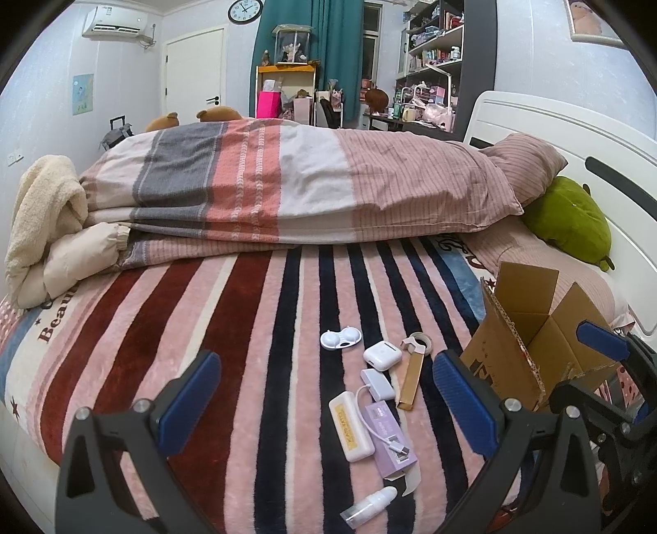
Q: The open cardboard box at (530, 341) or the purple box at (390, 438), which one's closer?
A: The purple box.
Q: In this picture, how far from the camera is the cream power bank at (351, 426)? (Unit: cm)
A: 24.2 centimeters.
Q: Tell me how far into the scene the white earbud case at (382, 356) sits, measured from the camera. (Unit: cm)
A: 32.8 centimeters.
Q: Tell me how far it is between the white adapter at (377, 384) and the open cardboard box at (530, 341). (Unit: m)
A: 0.271 meters.
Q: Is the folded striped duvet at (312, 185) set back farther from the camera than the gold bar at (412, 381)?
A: Yes.
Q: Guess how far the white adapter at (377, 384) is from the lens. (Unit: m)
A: 0.301 meters.
